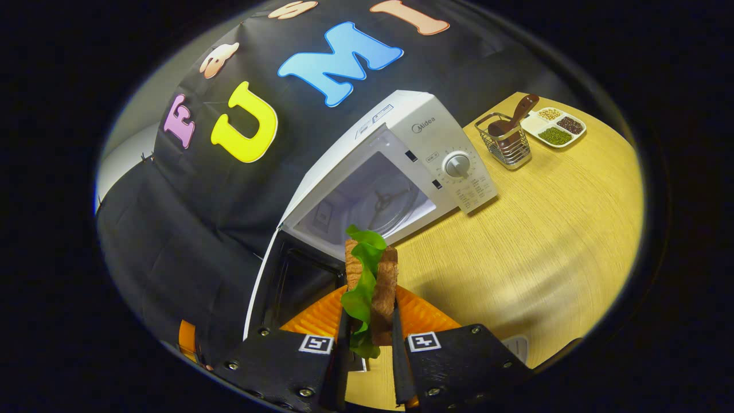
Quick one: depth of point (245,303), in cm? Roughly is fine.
I'd estimate 86 cm.
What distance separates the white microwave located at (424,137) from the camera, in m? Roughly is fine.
The white microwave located at (424,137) sits about 0.22 m away.
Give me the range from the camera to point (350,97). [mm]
Estimated at 482 mm.
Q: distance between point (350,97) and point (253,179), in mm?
Around 524 mm.
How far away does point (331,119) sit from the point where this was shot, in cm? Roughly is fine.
It's roughly 53 cm from the lens.
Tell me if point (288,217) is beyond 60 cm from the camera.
no
